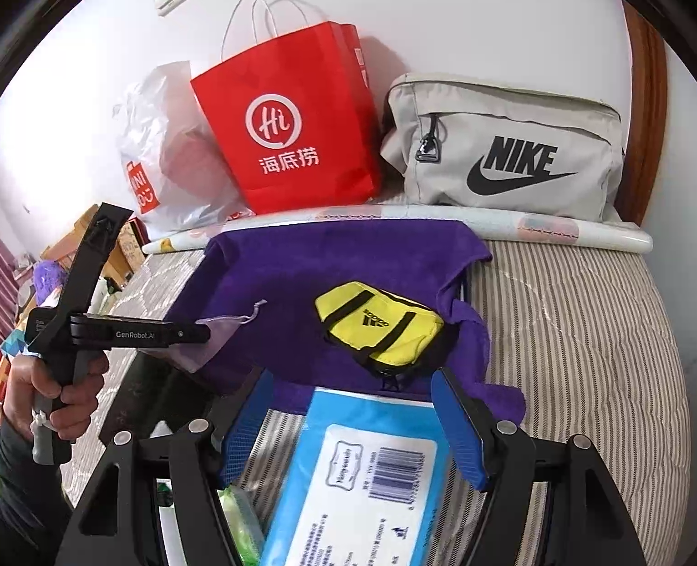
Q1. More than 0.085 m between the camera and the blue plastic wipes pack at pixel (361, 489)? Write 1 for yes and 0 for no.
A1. 1

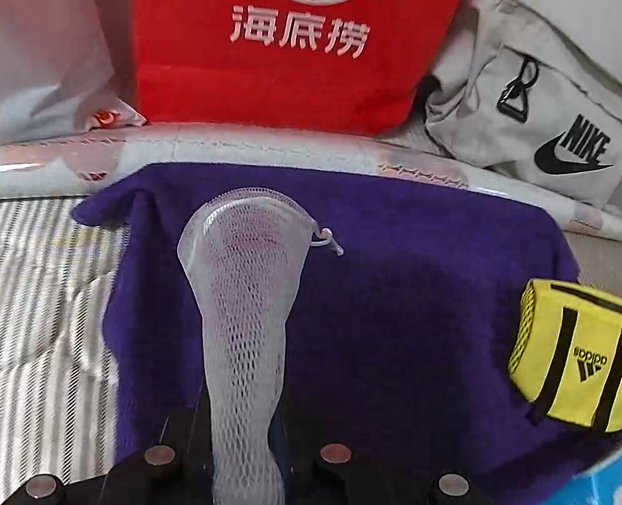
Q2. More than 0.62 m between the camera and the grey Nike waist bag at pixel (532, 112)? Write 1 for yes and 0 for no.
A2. 0

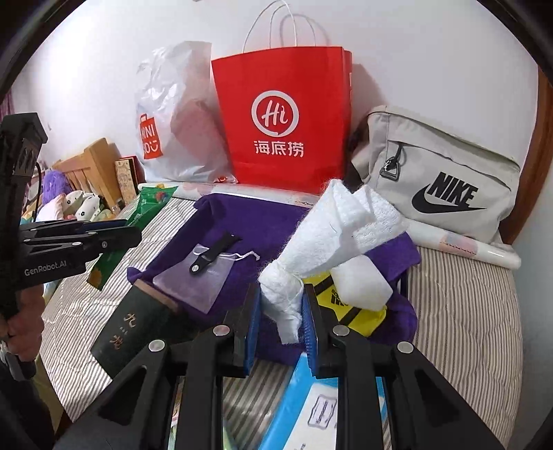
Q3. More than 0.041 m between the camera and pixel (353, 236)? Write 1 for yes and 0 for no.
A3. 1

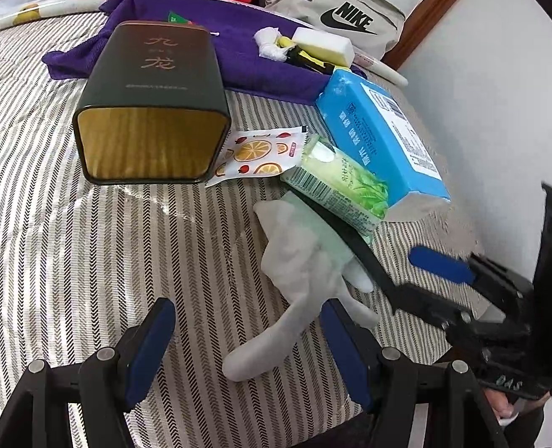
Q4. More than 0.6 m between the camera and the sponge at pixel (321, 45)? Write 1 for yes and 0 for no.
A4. 0

